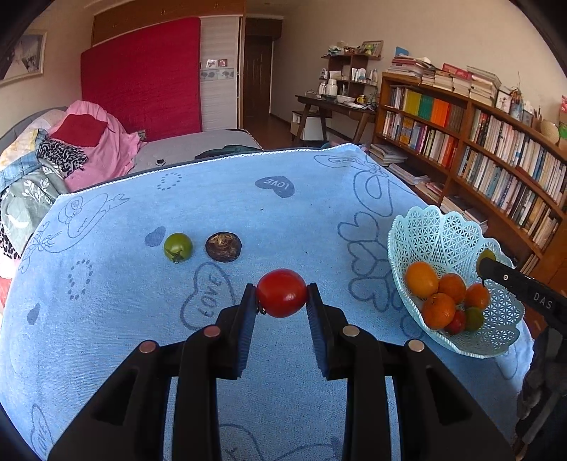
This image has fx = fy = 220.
Between point (458, 144) and the light blue cloth at (106, 301), the one that lies farther from the camera is point (458, 144).
In camera coordinates, point (217, 372) has a depth of 6 cm.
Of the pair point (285, 289) and point (209, 399), the one farther out is point (285, 289).
Point (122, 142) is at a depth of 134 cm.
From the viewpoint of this photo, point (419, 220) is 25 cm away.
